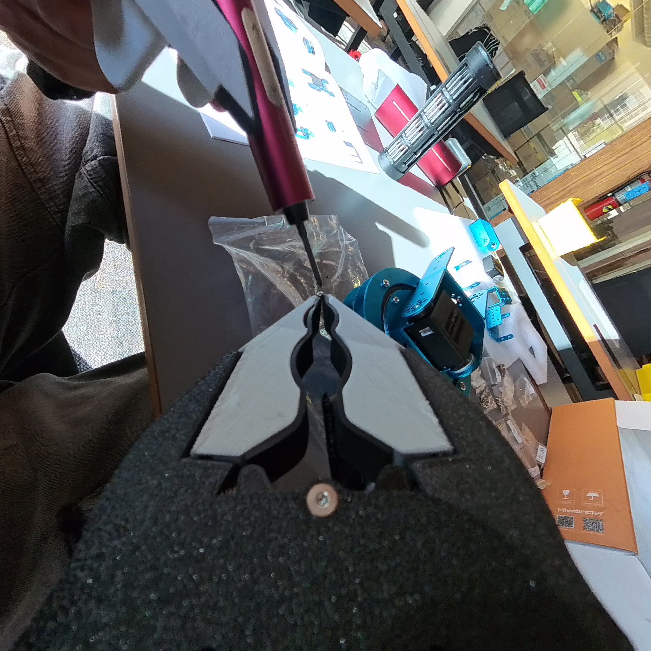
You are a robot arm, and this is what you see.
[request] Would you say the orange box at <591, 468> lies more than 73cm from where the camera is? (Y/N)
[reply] N.
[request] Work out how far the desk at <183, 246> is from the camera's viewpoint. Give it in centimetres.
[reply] 20.4cm.
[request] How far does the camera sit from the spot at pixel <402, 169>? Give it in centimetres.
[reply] 46.9cm.
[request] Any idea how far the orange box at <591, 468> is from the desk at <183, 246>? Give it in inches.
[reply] 20.9in.
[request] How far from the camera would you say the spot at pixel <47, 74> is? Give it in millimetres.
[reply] 154mm.
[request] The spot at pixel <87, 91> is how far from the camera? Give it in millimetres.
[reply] 167mm.
